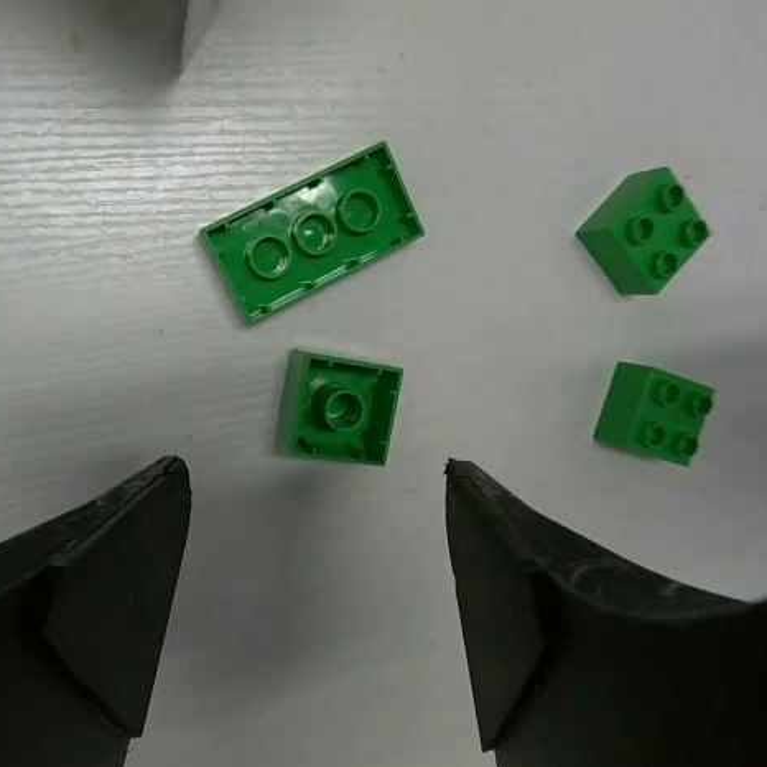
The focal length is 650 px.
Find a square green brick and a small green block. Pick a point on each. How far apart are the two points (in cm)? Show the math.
Square green brick: pixel (341, 402), depth: about 20.5 cm
Small green block: pixel (644, 231), depth: about 22.2 cm
Difference across the image: about 12.1 cm
Depth difference = 22.2 - 20.5 = 1.7 cm
Total distance = sqrt(difference across the image^2 + depth difference^2) = sqrt(12.1^2 + 1.7^2) = 12.2 cm
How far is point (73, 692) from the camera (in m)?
0.086
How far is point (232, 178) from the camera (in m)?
0.199
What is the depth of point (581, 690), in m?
0.065
